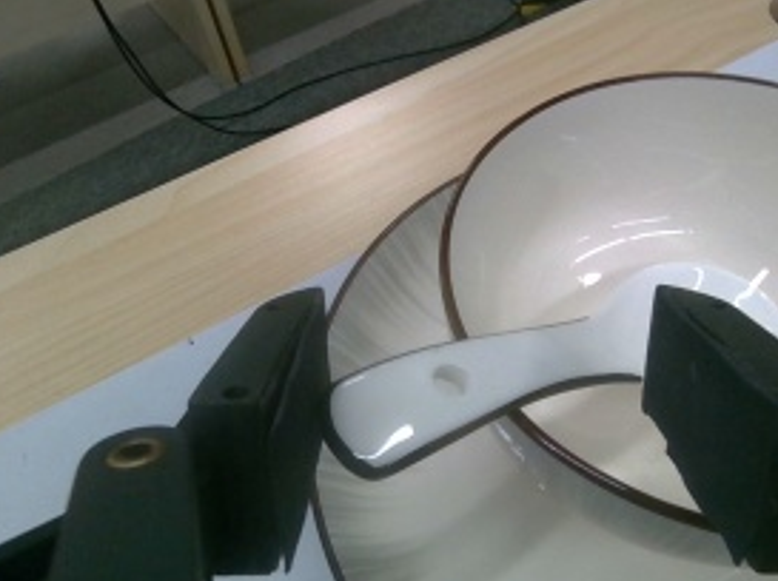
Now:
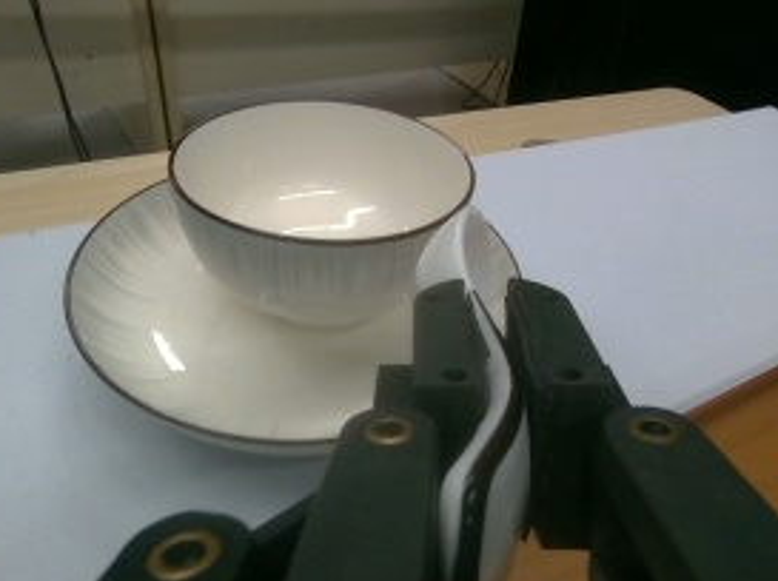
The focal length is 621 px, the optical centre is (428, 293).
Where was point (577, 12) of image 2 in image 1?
out of view
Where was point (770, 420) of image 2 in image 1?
out of view
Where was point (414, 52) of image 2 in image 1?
out of view
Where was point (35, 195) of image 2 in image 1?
[155, 241]
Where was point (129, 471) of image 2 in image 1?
out of view
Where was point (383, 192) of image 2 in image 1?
[746, 221]
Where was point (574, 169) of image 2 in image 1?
out of view
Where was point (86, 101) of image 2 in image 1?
out of view
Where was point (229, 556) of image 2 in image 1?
on the gripper
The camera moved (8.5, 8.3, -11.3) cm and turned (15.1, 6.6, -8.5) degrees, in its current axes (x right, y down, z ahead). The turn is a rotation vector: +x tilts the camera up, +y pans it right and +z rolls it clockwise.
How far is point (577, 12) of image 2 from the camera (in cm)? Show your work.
Match in image 1: out of view, so can't triangulate
Depth by eye ≈ 133.0 cm
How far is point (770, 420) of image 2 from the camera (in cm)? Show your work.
Match in image 1: out of view, so can't triangulate
Depth by eye ≈ 25.9 cm
